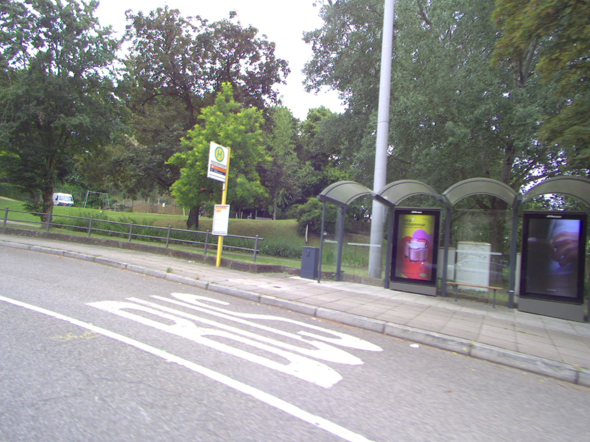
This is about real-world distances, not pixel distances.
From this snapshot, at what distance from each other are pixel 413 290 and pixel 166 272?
20.6 feet

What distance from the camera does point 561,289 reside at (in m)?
8.19

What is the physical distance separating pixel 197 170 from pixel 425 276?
9.60 meters

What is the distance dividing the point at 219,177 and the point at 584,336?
914 cm

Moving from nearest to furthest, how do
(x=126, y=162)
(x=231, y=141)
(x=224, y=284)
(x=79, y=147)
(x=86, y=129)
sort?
(x=224, y=284) < (x=231, y=141) < (x=86, y=129) < (x=79, y=147) < (x=126, y=162)

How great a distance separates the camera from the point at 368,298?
812 cm

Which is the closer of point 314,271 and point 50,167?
point 314,271

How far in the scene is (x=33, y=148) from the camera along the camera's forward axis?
15.7 m

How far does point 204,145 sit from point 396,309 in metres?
9.90

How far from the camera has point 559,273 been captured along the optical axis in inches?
325

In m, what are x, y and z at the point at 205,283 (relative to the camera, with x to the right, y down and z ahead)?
(-1.87, 1.26, 7.58)

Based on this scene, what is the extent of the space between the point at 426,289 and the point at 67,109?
16146mm

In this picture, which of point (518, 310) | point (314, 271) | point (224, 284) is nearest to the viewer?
point (224, 284)

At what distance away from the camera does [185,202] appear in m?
14.7

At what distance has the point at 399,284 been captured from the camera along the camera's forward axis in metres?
9.83

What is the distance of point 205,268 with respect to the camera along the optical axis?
33.4 feet

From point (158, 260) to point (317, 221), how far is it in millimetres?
22427

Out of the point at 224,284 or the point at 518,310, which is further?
the point at 518,310

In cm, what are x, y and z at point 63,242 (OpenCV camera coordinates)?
(-827, 76, 1285)

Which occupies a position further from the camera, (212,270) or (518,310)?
(212,270)

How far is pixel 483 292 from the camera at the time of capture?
9.51m

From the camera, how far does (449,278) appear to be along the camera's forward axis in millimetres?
9897

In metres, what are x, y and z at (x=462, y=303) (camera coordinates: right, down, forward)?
(4.05, 1.92, 8.82)
